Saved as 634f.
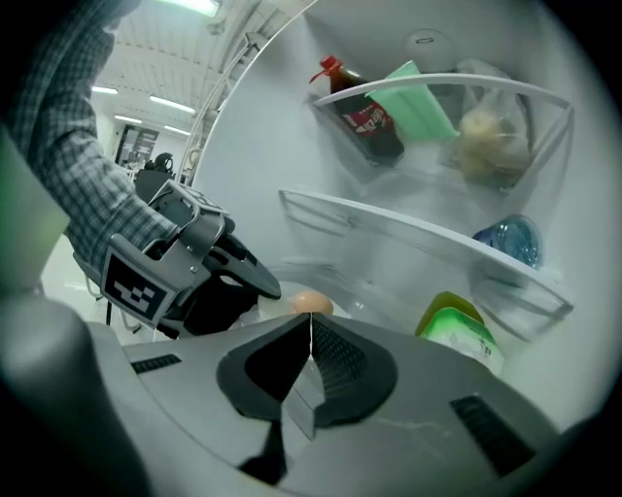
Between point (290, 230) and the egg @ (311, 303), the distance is 18.6 cm.
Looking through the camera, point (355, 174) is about 39.6 cm away.
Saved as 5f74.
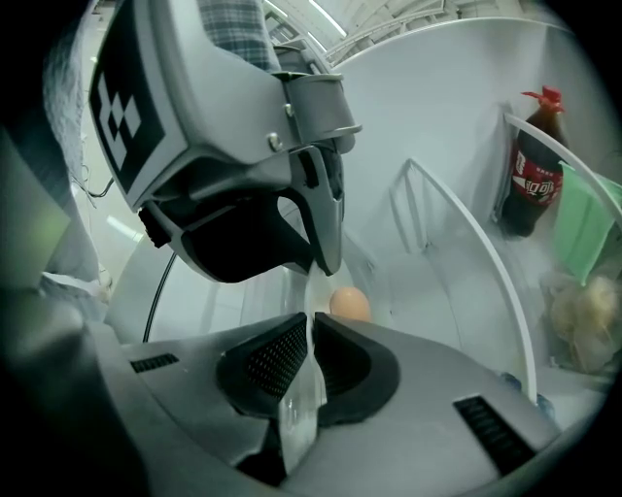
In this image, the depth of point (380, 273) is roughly 39.8 cm.
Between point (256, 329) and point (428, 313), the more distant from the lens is point (428, 313).
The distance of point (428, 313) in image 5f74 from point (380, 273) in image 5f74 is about 16.4 cm.
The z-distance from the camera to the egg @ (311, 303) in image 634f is 18.9 cm.
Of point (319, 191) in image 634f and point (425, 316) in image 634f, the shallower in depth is point (425, 316) in image 634f.
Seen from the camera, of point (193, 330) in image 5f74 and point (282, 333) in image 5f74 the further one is point (193, 330) in image 5f74.
